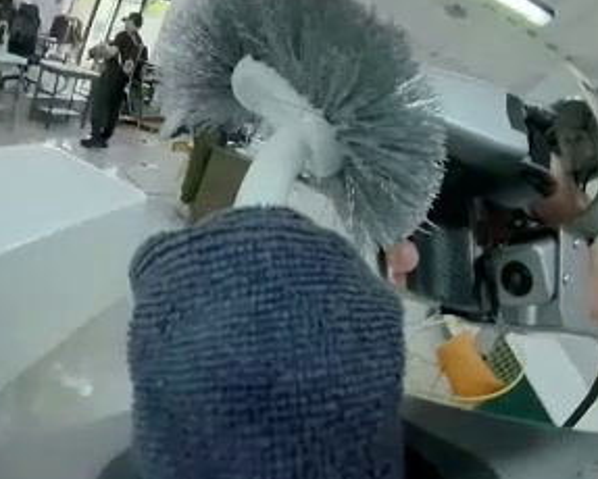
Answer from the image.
| point (105, 63) z-depth (m) | 2.796 |
| depth reading for point (211, 57) (m) | 0.111 |
| line length point (355, 19) to point (211, 57) (m) | 0.057 |
| depth to point (413, 82) (m) | 0.103 |
| point (221, 5) to point (251, 76) straight line (m) | 0.034 |
| viewer distance to point (221, 5) (m) | 0.102 |
| point (378, 194)–point (105, 63) distance (m) | 3.909 |
